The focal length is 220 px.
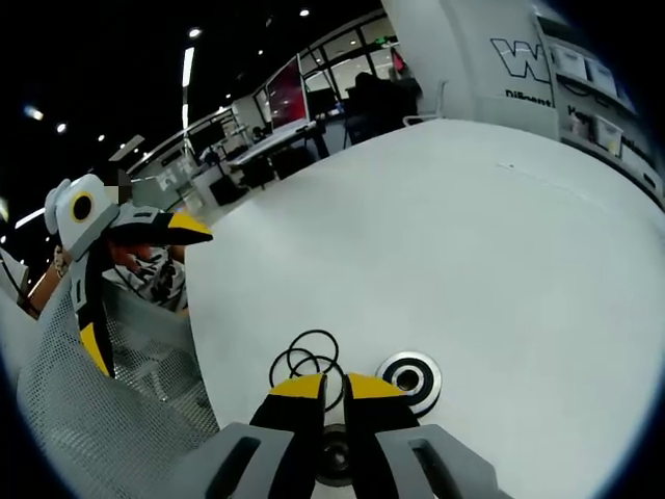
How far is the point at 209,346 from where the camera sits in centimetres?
19.8

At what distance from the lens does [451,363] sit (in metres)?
0.127

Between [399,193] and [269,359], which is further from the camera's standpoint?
[399,193]

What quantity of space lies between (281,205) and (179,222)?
0.258 meters

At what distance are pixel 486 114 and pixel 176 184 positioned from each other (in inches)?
188.79

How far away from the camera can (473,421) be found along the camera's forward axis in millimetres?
92

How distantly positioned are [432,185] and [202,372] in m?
0.393

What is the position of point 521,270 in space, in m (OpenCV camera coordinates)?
(0.175, 0.006, 0.154)

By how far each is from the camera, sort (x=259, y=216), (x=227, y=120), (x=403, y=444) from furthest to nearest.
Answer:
(x=227, y=120), (x=259, y=216), (x=403, y=444)

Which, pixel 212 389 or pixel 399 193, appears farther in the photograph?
pixel 399 193

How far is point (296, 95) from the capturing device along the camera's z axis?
1.608 feet

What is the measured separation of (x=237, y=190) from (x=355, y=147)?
9.143 feet

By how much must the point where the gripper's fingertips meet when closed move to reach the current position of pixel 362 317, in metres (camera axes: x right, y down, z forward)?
(0.018, -0.018, 0.053)

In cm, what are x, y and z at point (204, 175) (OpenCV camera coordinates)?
(-189.7, -129.4, 258.1)

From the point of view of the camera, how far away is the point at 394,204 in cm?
29.2

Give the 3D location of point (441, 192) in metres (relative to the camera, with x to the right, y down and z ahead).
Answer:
(0.154, -0.105, 0.285)

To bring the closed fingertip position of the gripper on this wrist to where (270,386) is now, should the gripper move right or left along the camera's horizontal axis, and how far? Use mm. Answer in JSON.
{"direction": "left", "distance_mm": 56}

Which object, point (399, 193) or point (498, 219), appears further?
point (399, 193)

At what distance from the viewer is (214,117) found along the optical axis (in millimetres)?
3119

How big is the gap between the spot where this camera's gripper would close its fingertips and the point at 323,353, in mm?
41

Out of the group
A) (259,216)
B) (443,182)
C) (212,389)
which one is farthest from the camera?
(259,216)

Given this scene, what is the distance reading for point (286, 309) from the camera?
8.24 inches

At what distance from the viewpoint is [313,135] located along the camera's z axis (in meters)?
0.632

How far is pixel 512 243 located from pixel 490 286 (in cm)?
7.1

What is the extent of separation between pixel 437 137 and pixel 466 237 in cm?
48.4

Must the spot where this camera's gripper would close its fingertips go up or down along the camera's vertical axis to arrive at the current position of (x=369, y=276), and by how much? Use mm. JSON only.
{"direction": "up", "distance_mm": 51}

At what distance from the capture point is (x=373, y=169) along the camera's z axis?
1.357 ft
